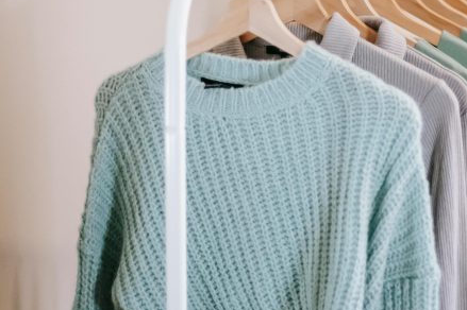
From the camera, how far is the wooden hanger at pixel (x=250, y=21), in meters?
Roughly 1.75 m.
Is the distance from the camera to the spot at (x=292, y=154) greater than the distance to the spot at (x=26, y=187)?
No.
Depth to the spot at (x=384, y=63), please. Measure in meters.
Roughly 1.78 m.
Guess how far the spot at (x=270, y=190) is from the lens. Measure in meters.
Roughly 1.66 m.
